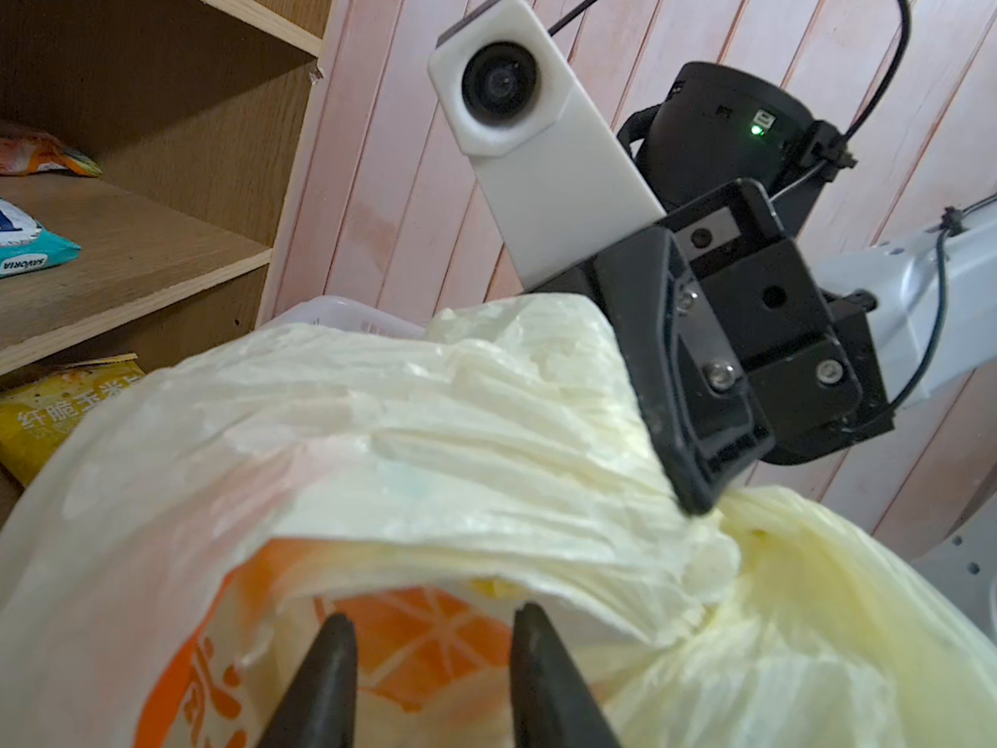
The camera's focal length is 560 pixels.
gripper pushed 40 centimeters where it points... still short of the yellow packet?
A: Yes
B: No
B
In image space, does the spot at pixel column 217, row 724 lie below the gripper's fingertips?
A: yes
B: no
A
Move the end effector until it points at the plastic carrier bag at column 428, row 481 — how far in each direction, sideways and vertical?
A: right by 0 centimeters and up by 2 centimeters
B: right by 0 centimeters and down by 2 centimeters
A
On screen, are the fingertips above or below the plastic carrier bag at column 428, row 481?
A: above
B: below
B
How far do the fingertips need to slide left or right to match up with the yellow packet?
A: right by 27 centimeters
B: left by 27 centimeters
B
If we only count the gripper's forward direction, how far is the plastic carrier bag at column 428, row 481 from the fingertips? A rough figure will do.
1 centimeter
